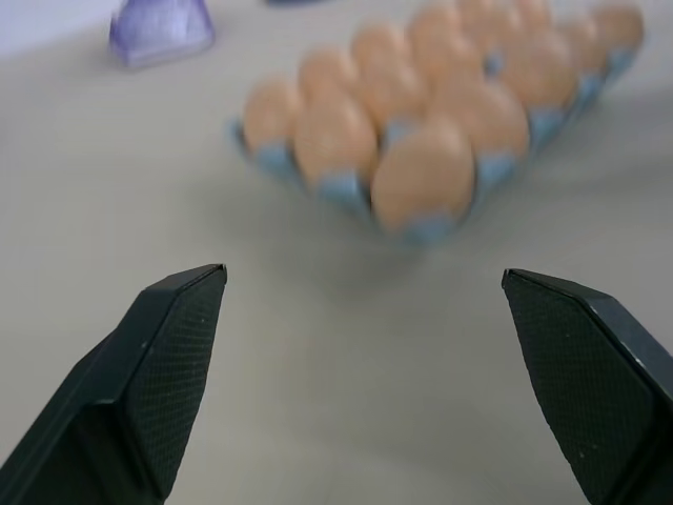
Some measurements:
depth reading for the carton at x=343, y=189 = 7.0 in
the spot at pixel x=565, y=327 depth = 3.0 in
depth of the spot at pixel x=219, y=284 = 3.8 in
